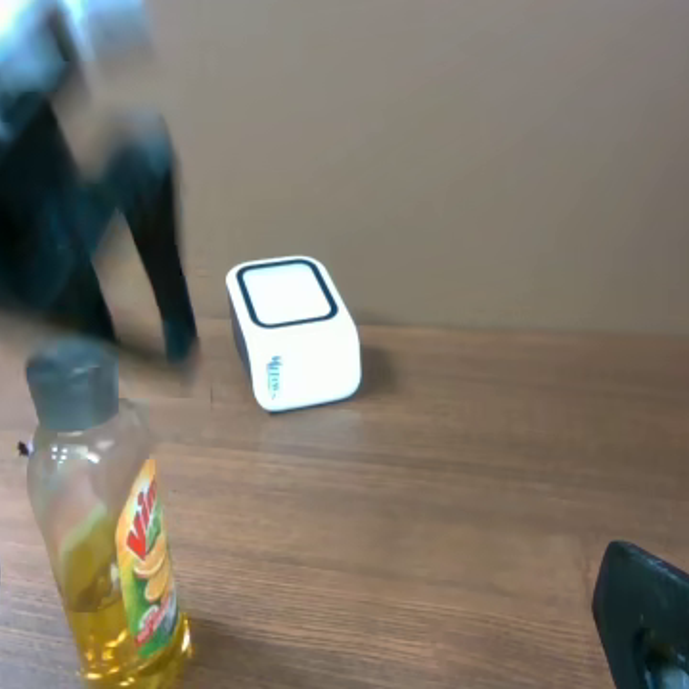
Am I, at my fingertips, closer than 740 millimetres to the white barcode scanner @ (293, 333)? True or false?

True

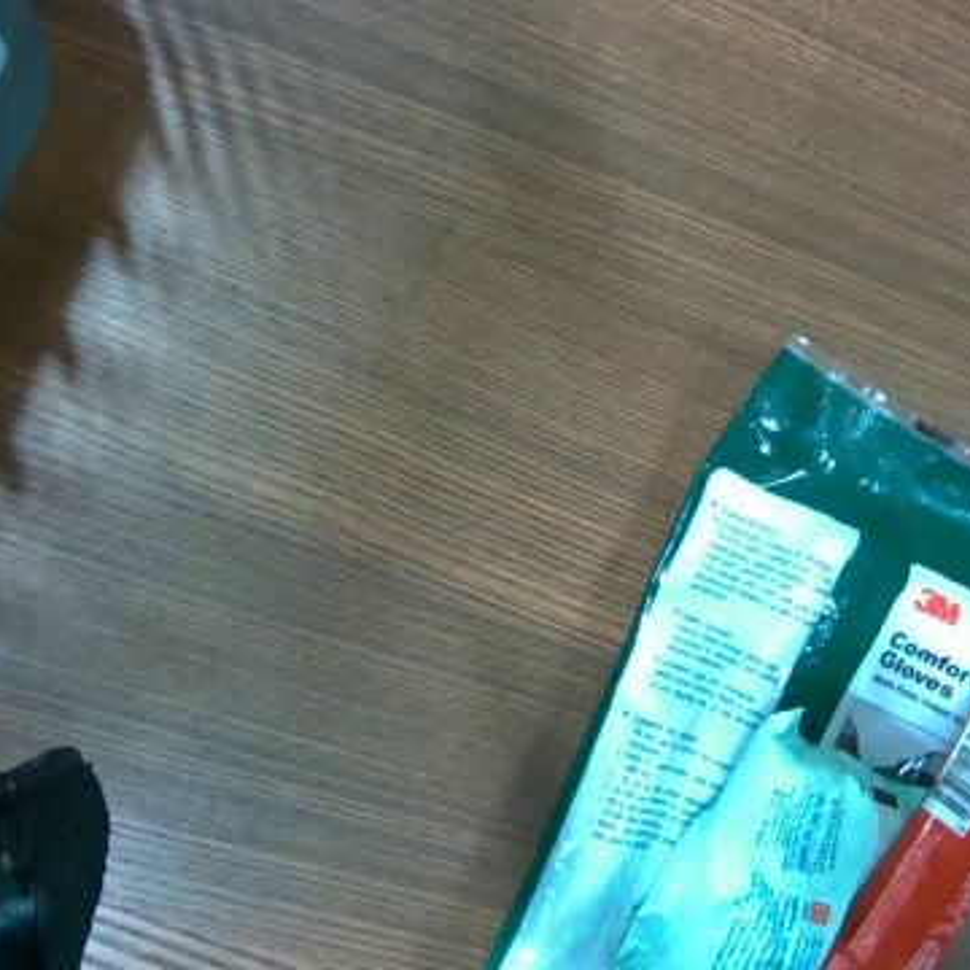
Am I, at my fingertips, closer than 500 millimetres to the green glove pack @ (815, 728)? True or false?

True

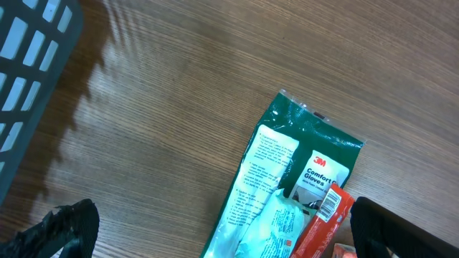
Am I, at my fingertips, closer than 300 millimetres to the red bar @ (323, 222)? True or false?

True

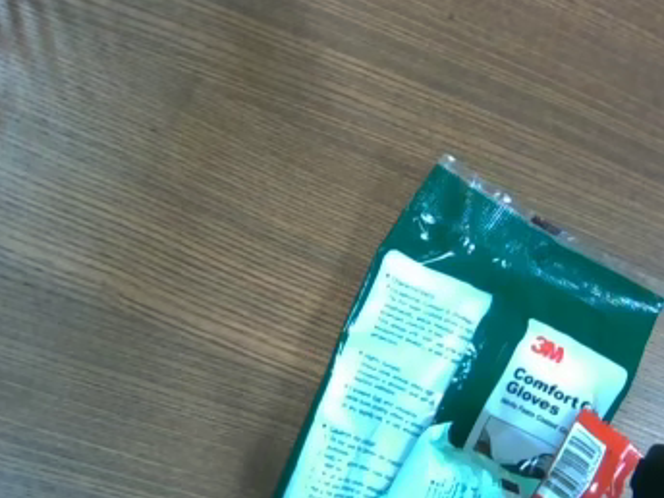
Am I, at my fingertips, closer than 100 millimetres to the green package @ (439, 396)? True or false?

False

